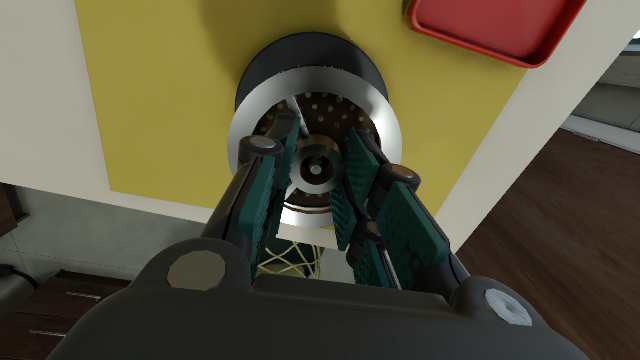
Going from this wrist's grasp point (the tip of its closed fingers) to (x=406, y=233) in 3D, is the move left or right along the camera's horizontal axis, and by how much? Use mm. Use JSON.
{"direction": "right", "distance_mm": 28}

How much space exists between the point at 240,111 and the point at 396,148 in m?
0.09

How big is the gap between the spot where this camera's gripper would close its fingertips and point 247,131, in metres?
0.05

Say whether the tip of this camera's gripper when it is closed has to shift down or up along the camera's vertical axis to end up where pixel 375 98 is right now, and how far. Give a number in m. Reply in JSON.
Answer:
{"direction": "up", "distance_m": 0.042}

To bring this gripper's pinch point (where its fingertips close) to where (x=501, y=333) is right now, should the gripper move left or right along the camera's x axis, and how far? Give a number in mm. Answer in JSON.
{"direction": "right", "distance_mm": 31}

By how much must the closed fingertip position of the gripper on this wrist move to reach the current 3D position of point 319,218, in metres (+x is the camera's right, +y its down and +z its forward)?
(0.001, 0.029, 0.039)

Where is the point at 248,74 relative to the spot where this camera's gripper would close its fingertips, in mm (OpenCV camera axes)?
(-58, -87, 70)

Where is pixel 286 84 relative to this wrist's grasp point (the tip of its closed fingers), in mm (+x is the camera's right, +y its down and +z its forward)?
(-16, -48, -6)

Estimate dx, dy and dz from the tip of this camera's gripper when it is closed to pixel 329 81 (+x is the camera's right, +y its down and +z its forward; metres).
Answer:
(0.007, -0.049, -0.006)

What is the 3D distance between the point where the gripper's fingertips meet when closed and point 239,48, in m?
0.15

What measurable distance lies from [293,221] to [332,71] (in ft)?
0.33

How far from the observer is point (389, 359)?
0.03m

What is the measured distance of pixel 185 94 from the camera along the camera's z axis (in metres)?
0.22

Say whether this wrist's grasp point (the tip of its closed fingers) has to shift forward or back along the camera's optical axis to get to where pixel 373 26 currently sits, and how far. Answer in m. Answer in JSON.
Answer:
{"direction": "forward", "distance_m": 0.068}

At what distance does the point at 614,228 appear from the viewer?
0.78 meters

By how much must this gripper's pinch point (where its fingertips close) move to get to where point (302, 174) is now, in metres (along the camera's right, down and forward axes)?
(-0.009, -0.001, 0.013)

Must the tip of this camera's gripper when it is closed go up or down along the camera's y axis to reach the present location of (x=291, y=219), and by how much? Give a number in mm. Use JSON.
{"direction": "down", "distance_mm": 30}

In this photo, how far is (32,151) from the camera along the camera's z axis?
245mm

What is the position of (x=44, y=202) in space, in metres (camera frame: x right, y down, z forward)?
(-1.440, 0.118, 1.241)

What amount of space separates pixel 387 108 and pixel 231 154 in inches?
3.70
